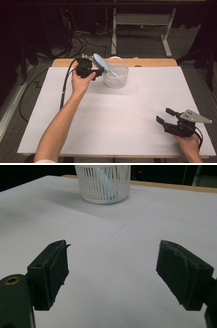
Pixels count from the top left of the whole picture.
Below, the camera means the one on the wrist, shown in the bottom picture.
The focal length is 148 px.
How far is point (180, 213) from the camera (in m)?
0.273
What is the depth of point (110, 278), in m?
0.177
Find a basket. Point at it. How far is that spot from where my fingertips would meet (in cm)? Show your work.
Where the fingertips would meet: at (112, 255), depth ≈ 11.2 cm
Basket: at (93, 185), depth ≈ 31.6 cm
Forward = object depth - fingertip depth = 31.6 - 11.2 = 20.4 cm
Right of the fingertips ≈ -2.5 cm
Down from the fingertips ≈ -13.7 cm
Straight-line distance = √(forward² + right² + down²) = √(20.4² + (-2.5)² + (-13.7)²) = 24.7 cm
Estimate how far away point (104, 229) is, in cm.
26.1
